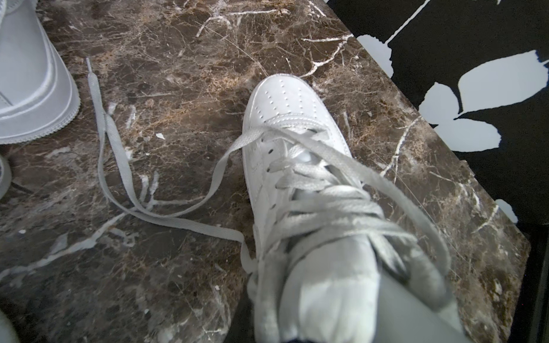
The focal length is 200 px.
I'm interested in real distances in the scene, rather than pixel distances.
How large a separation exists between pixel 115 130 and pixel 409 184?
0.341 metres

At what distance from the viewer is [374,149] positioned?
0.274 m

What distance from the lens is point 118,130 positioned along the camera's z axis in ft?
0.564

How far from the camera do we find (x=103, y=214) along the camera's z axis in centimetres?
14.9

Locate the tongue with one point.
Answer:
(329,290)

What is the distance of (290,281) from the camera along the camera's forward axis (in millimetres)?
62

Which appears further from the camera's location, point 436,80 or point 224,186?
point 436,80

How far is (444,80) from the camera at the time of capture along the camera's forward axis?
35.8 centimetres

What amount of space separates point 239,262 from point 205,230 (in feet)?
0.127

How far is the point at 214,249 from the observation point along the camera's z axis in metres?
0.167

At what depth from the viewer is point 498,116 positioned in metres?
0.334

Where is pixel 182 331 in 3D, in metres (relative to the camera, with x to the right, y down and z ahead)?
(-0.067, 0.108, 0.143)

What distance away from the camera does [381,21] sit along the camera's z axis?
0.382 m

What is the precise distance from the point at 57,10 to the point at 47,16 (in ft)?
0.039

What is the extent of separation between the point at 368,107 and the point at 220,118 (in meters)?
0.220

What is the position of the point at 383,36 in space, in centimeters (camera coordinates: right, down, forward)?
(21.2, -24.7, 39.2)

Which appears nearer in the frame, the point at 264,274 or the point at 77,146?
the point at 264,274

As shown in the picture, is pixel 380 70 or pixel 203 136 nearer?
pixel 203 136
